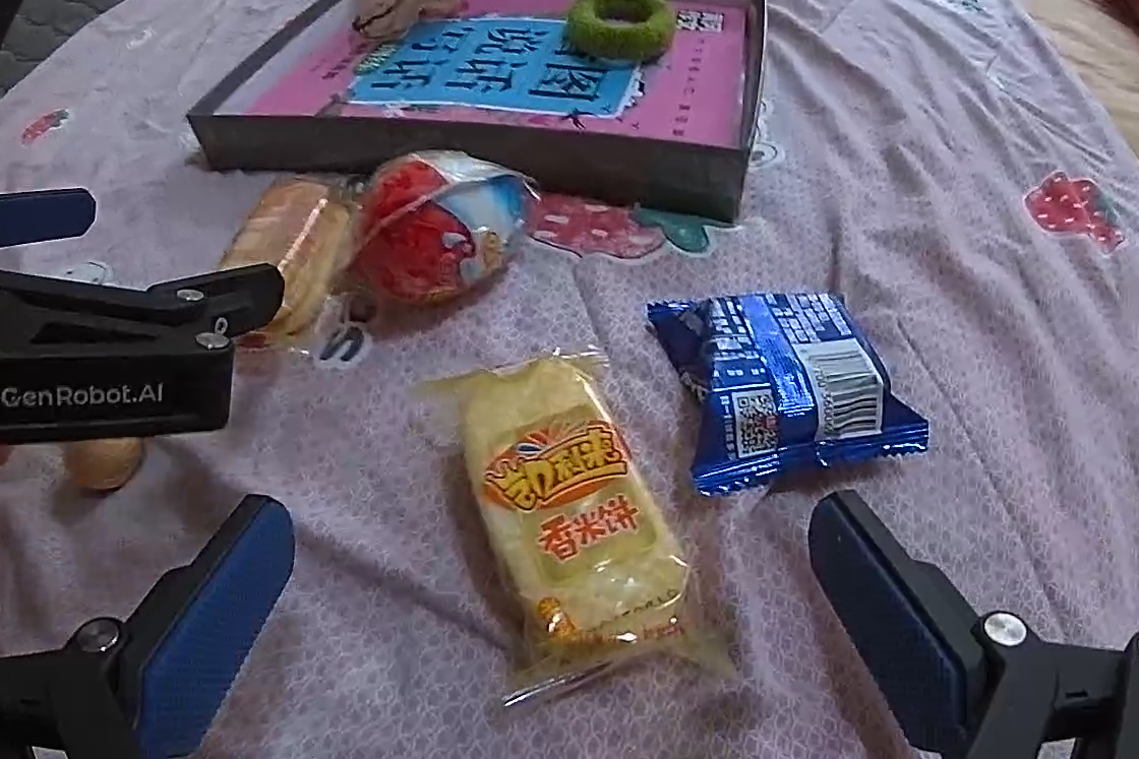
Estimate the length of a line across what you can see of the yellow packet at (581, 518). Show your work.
Real size ≈ 3.8 cm
Edges: (493, 548), (651, 495)
Size in the image = √((651 − 493)² + (548 − 495)²) = 167 px
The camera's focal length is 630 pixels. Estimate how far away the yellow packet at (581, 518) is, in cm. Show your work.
Distance from the camera = focal length × real size ÷ size in the image = 630 × 3.8 ÷ 167 = 14.3 cm
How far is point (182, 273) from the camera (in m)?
0.248
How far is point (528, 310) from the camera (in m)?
0.215
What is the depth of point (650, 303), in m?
0.208
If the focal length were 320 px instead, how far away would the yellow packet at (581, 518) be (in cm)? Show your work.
Distance from the camera = focal length × real size ÷ size in the image = 320 × 3.8 ÷ 167 = 7.3 cm
